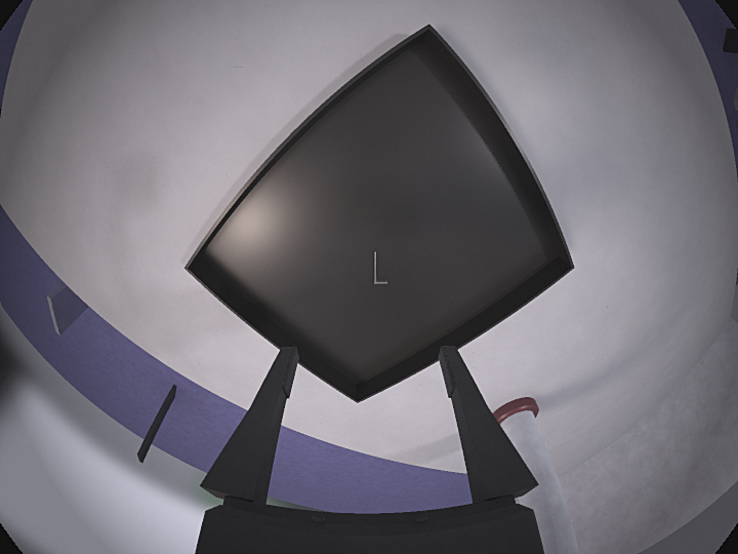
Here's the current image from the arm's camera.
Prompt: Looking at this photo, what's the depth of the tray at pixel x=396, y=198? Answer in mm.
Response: Depth: 224 mm.

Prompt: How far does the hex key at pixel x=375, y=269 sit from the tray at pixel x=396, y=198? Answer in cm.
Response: They're about 6.8 cm apart.

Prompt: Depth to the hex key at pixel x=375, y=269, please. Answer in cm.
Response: 25.5 cm, roughly.

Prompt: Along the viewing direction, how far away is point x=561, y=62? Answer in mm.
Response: The depth is 153 mm.

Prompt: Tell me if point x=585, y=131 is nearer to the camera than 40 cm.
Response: Yes.

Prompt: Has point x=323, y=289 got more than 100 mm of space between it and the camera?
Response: Yes.

